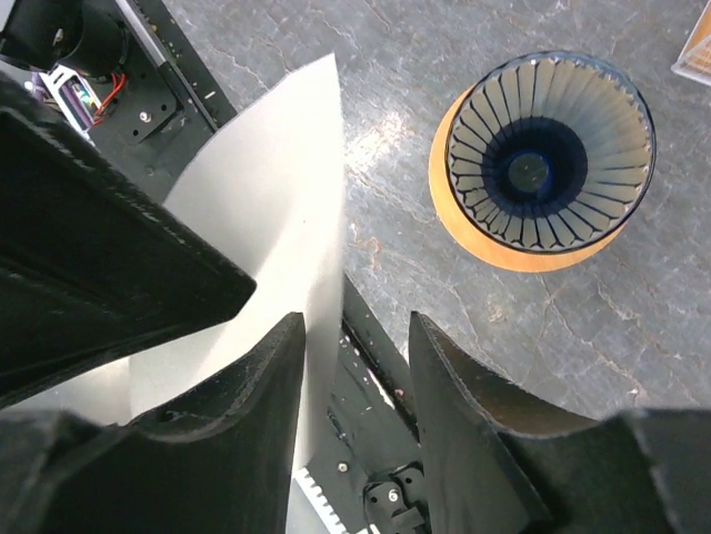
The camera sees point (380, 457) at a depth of 45.5 cm.
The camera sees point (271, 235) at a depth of 12.6 cm.
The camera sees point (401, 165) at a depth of 43.4 cm.
